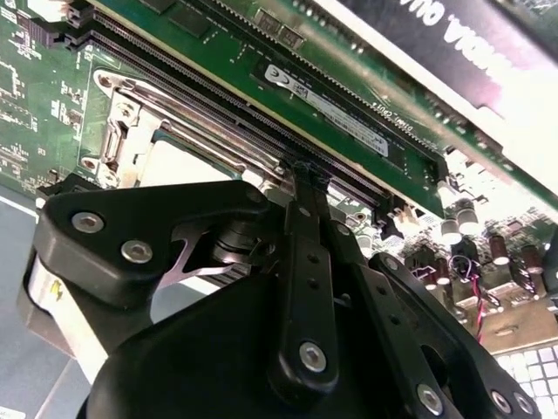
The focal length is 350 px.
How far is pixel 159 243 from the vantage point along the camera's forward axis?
0.254ft

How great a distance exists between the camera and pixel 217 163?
0.153m

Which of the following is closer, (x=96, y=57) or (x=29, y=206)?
(x=96, y=57)

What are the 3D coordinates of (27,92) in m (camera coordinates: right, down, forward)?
(-0.112, -0.051, 0.153)

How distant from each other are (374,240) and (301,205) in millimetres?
70

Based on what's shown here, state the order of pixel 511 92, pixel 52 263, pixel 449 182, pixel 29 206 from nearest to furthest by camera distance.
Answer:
pixel 511 92
pixel 52 263
pixel 449 182
pixel 29 206

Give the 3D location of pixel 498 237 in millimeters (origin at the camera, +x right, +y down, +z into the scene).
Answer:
(101, 14, 156)

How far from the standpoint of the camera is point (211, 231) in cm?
10.4

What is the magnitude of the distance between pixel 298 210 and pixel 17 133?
0.156m

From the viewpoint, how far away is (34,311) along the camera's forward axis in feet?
0.256

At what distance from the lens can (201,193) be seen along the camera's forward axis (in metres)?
0.102

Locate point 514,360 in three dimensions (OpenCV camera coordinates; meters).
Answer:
(0.107, 0.069, 0.154)

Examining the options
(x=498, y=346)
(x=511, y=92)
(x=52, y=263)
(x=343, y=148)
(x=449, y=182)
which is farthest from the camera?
(x=498, y=346)

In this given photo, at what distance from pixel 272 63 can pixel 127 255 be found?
0.073m

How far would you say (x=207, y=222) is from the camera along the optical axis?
0.097 metres

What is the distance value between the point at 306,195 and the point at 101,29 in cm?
9.4

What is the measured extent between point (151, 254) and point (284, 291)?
30 millimetres

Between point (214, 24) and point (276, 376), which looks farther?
point (214, 24)

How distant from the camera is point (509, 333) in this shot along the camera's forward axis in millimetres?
160

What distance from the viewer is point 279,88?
0.103m

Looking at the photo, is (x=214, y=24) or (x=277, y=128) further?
(x=277, y=128)

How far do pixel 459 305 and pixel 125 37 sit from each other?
7.54 inches

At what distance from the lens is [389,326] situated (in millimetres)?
76
